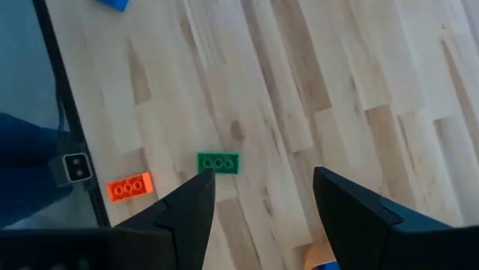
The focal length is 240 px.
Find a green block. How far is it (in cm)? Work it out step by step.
Location: (223, 161)
Edges: (197, 163), (239, 163)
Apparent size = 239 - 197 = 42 px
Physical size: about 6.5 cm
Distance = focal length * physical size / apparent size = 240 * 6.5 / 42 = 37.1 cm
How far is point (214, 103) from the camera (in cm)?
38.9
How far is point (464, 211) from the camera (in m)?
0.36
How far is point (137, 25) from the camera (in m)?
0.40
